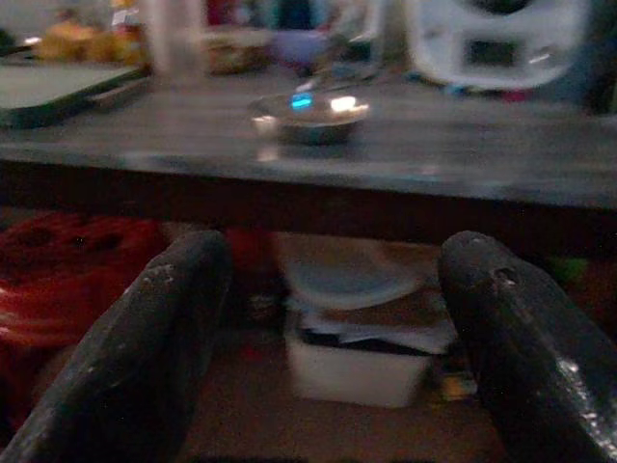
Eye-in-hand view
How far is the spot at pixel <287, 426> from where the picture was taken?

33.2 inches or so.

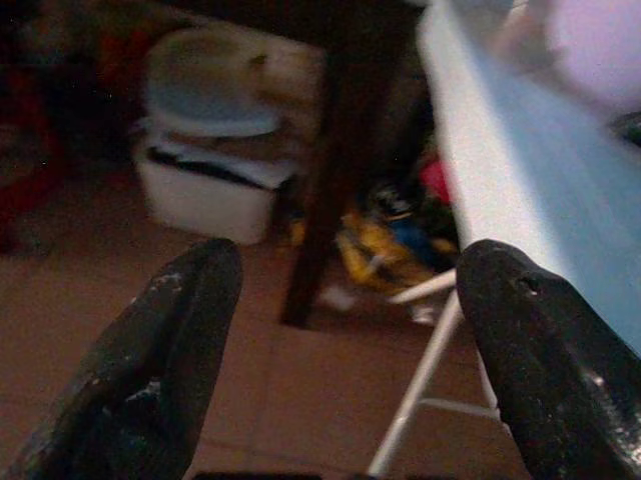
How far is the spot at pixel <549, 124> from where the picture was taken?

8.6 inches or so.

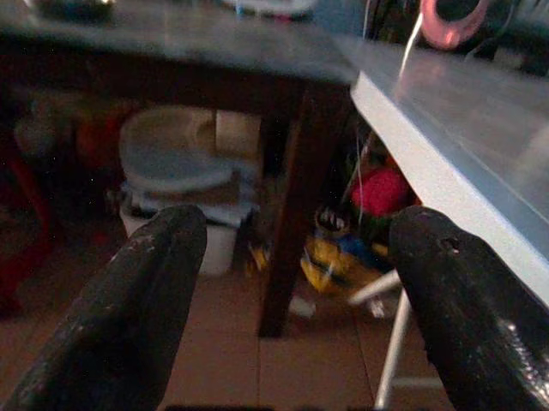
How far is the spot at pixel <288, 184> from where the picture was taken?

23.6 inches or so.

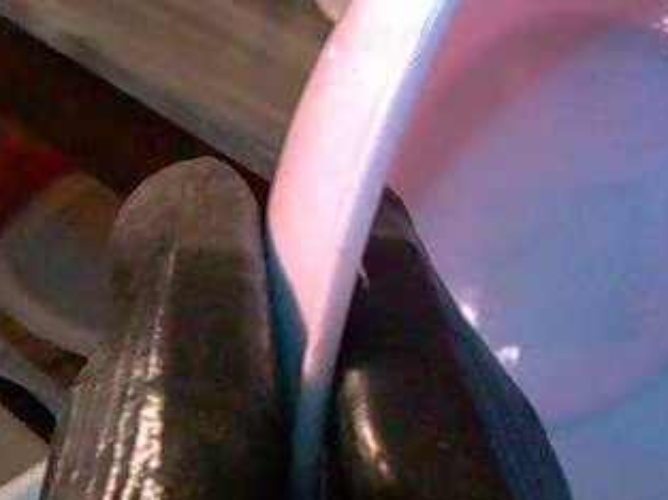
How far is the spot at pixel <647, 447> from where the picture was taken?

6.0 inches or so.

